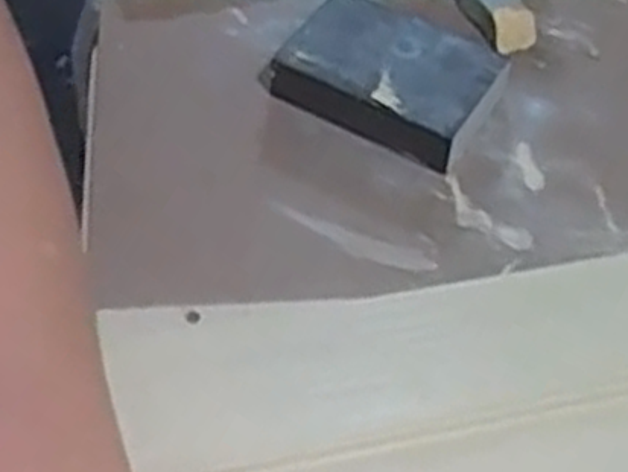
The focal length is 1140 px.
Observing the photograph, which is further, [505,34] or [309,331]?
[505,34]

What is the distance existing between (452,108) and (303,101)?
0.076 m

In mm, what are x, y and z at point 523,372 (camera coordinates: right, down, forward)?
(67, 43, 363)

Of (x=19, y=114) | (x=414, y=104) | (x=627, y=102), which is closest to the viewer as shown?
(x=19, y=114)

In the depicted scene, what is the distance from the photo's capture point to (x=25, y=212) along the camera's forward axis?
0.321 metres

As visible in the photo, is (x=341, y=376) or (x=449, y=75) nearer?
(x=341, y=376)

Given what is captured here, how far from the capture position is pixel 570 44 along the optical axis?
60.9cm

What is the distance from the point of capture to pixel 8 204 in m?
0.319

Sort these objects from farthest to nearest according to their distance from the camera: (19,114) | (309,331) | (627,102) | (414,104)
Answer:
(627,102)
(414,104)
(309,331)
(19,114)

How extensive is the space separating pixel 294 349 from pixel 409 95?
0.666ft

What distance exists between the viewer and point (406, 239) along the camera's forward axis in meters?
0.516

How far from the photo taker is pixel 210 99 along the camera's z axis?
0.564m

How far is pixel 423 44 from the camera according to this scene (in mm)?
561

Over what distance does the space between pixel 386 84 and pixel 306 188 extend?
64 millimetres

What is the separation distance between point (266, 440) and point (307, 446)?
0.012 m

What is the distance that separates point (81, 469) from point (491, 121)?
1.091 feet

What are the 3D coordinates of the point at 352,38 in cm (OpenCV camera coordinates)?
(1.9, -9.8, 56.1)

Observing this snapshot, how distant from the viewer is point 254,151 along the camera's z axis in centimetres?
53.6

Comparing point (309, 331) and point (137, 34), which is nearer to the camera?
point (309, 331)

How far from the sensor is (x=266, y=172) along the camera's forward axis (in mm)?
531

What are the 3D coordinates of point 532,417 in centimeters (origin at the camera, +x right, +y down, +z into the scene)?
(6.8, 5.7, 35.5)

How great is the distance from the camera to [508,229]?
0.523 meters
